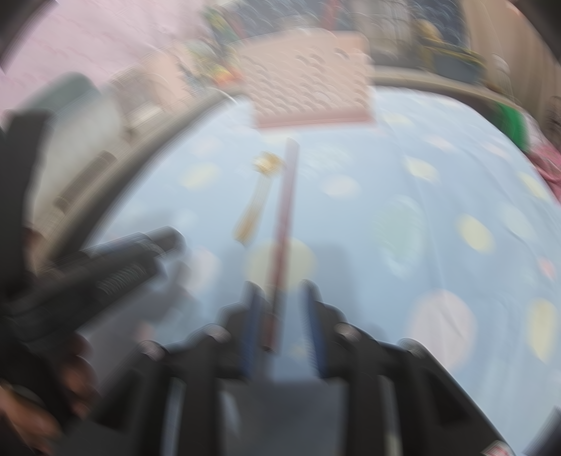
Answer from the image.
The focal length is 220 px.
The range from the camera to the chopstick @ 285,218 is 17.6cm.
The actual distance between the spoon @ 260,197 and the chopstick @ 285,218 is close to 4.2cm.
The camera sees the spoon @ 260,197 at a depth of 20.4cm.
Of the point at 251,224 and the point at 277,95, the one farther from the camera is the point at 277,95.
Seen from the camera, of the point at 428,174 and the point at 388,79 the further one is the point at 388,79.
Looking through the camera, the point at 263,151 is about 26.6cm away.
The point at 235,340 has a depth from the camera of 7.5cm.
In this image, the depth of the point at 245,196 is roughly 21.0cm.
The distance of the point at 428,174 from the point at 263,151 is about 19.3cm.
